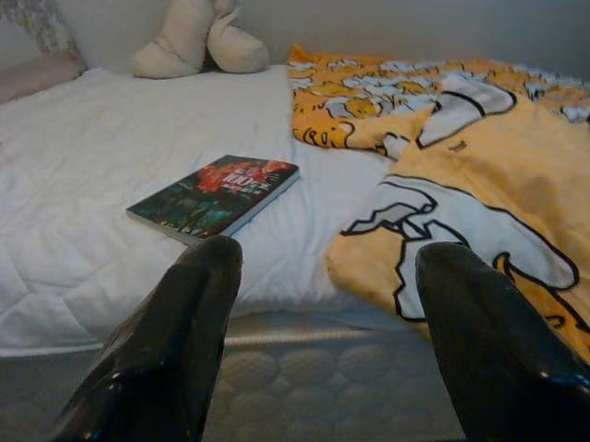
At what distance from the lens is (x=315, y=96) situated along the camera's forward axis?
94.6 centimetres

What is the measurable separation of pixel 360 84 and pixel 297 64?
1.263 ft

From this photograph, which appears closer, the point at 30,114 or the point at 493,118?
the point at 493,118

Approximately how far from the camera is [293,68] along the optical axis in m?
1.306

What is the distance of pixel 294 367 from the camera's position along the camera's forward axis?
1.429 feet

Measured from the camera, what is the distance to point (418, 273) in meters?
0.106

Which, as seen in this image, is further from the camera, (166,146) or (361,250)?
(166,146)

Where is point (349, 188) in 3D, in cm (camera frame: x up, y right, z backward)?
(4.6, 7.1, -52.4)

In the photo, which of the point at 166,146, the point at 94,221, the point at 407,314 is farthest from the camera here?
the point at 166,146

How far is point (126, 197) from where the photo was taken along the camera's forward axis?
0.526 metres

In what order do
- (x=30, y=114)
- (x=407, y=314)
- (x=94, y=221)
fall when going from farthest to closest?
(x=30, y=114) > (x=94, y=221) > (x=407, y=314)

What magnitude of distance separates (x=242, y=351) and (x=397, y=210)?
24.0 cm

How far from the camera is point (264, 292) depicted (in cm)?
41.2

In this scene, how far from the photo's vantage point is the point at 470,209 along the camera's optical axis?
1.442 ft

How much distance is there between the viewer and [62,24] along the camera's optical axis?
4.459 feet

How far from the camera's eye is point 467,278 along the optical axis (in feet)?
0.256

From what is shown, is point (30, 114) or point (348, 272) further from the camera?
point (30, 114)

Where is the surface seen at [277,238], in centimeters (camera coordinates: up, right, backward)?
(-2.1, -2.5, -44.7)

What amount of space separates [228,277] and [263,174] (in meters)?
0.462

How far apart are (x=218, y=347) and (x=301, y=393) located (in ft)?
1.348

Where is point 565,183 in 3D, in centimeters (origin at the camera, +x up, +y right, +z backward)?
(4.3, 29.8, -41.9)

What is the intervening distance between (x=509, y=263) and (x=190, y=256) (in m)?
0.414

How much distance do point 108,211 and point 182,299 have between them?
19.17 inches
